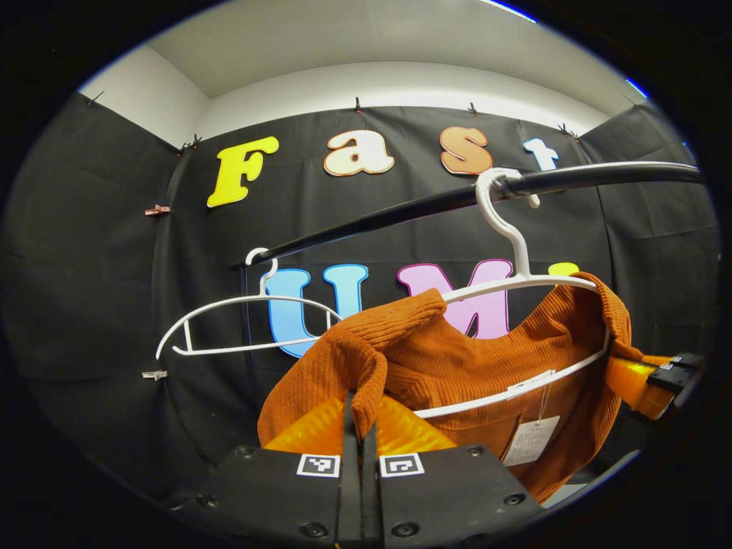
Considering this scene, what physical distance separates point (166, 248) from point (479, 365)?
104.8cm

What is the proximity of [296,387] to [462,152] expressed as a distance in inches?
36.61

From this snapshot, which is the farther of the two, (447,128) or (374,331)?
(447,128)

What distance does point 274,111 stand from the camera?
2.849ft

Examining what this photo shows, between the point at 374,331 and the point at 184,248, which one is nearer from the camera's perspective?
the point at 374,331

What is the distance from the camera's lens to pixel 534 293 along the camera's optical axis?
61.8cm

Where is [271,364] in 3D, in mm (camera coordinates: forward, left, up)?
(642, 279, -305)

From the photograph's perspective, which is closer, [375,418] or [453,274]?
[375,418]

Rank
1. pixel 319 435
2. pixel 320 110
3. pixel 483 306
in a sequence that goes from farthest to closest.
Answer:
pixel 320 110, pixel 483 306, pixel 319 435

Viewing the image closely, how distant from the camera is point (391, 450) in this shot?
0.074 meters

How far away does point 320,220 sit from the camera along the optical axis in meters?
0.719

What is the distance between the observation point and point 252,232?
28.48 inches

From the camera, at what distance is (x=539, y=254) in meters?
0.648

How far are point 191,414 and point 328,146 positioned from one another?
1.306 meters

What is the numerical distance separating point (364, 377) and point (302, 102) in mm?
1285

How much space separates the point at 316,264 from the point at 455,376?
0.563 metres

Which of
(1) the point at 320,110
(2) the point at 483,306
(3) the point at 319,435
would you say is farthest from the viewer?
(1) the point at 320,110

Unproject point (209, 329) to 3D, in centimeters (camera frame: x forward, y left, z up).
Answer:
(68.5, 53.1, -20.8)

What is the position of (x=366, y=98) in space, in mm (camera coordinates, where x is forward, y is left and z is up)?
(829, -11, 903)

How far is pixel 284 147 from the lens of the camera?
0.766 metres

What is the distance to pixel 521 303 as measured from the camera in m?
0.618

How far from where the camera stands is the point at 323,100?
0.852 meters

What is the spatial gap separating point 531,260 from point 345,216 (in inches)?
24.04
